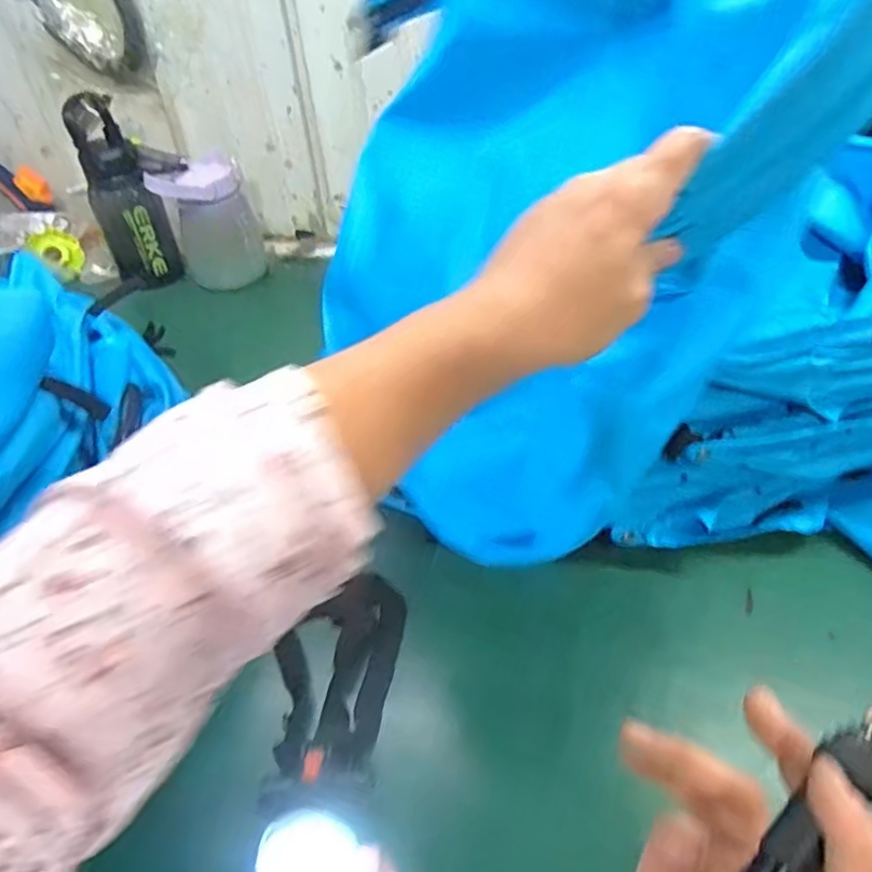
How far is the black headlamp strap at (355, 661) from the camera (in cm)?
50.1
